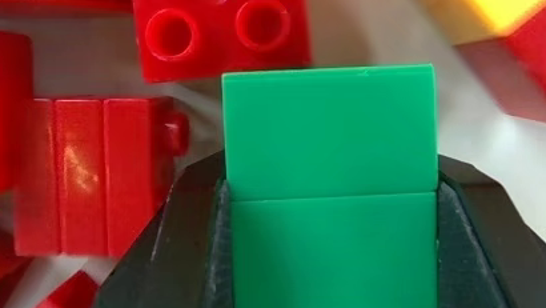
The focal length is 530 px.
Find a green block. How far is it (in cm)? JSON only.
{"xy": [317, 132], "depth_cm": 8.0}
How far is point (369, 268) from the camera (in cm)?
8.1
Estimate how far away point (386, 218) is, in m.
0.08
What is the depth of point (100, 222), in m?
0.10
